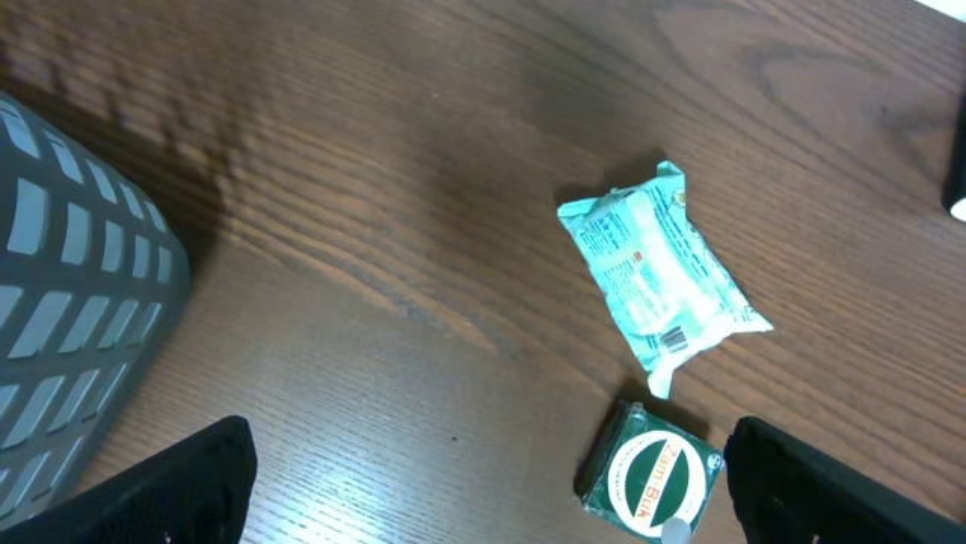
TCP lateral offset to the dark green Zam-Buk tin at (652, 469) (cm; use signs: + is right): +9
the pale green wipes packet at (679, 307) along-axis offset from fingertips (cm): 17
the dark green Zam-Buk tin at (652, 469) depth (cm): 27
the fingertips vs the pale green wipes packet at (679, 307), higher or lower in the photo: lower
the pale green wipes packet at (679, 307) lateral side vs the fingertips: right
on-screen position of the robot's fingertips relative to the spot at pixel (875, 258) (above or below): below
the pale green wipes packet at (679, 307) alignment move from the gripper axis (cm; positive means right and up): [+11, -6]
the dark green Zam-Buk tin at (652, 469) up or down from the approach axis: down
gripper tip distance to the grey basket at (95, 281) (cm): 17
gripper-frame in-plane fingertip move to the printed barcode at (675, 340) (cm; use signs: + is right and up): [+10, -8]
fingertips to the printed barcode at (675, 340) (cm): 21
